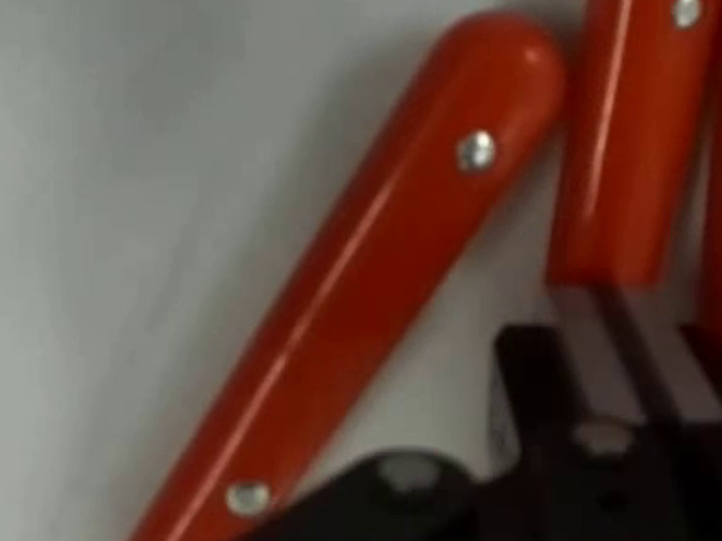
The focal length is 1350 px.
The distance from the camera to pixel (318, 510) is 11.6 cm.
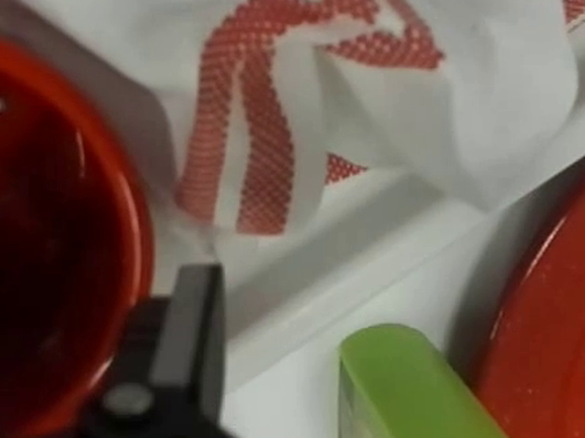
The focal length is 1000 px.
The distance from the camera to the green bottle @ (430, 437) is 23.7 cm.
